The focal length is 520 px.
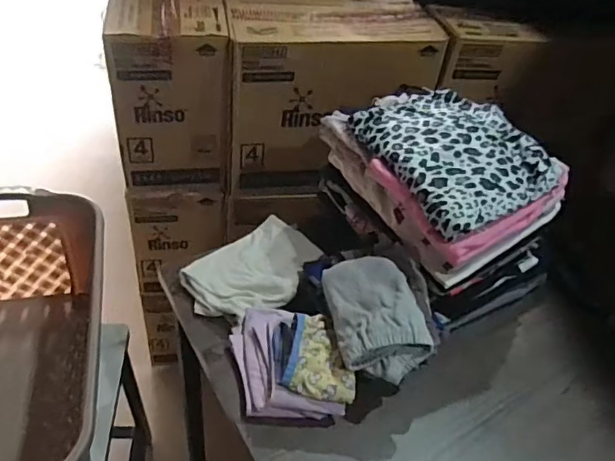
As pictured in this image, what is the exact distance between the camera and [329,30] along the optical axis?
94.7 cm

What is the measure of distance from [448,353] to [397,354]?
0.456 feet

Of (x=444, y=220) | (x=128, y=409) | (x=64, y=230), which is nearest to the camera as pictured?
(x=444, y=220)

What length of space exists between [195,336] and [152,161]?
17.00 inches

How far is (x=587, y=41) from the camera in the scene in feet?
3.556

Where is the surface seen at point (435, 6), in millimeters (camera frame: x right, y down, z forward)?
(260, -461, 1084)

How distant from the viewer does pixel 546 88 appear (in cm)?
113.2

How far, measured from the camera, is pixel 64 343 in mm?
970

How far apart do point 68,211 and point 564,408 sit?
898mm

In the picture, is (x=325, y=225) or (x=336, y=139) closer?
(x=336, y=139)

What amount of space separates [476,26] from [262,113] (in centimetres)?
42.9

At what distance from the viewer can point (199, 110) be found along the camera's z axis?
0.975 meters

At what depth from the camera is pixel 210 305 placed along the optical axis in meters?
0.771

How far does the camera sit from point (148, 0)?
964 mm

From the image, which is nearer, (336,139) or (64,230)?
(336,139)

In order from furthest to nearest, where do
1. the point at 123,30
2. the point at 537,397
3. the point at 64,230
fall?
the point at 64,230 → the point at 123,30 → the point at 537,397

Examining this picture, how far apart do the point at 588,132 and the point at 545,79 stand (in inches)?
6.66

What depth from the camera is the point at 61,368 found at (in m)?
0.944

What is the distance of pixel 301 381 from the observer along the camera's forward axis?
2.137 feet

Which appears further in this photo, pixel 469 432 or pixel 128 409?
pixel 128 409

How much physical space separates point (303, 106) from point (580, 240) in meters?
0.978

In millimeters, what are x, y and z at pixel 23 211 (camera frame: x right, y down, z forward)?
(-536, -36, 938)

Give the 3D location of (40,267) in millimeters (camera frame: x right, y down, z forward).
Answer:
(-550, 77, 1026)
